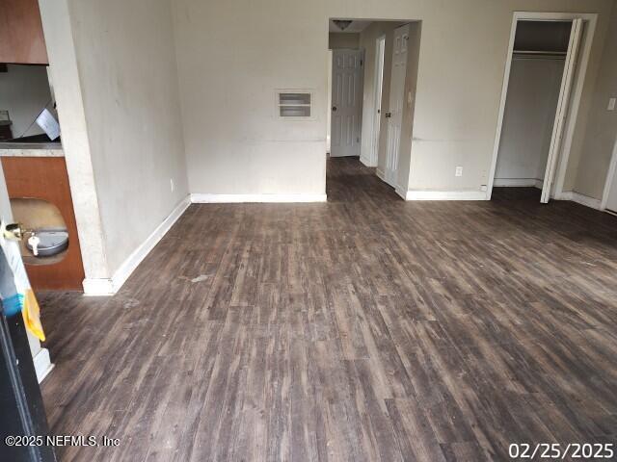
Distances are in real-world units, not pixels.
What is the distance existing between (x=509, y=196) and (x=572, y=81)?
5.28ft

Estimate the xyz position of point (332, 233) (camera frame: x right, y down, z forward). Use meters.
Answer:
(0.24, 0.02, 4.14)

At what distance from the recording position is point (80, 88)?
2465 mm

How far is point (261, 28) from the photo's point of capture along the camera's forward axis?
4.70 m

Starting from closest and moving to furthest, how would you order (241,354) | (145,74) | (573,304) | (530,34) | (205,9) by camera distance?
(241,354), (573,304), (145,74), (205,9), (530,34)

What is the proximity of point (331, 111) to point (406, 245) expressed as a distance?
5.55 meters

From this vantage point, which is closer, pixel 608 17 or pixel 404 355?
pixel 404 355

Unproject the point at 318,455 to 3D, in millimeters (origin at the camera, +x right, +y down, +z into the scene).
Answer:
(40, 898, 1603)

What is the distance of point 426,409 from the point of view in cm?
184

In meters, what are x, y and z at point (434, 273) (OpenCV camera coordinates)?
(1.01, 0.35, 3.24)

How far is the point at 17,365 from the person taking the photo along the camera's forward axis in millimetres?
1153

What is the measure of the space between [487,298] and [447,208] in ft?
7.89

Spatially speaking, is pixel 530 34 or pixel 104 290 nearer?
pixel 104 290

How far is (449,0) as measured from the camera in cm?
473

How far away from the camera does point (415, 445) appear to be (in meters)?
1.66

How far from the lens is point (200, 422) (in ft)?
5.77

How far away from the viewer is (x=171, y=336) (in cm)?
237

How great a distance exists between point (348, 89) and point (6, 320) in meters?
8.24

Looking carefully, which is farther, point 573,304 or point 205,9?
point 205,9

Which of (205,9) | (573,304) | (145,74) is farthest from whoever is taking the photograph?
(205,9)

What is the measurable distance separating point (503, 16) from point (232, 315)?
4.74 meters

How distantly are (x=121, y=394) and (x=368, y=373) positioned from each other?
1.21m

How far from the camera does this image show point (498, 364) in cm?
215
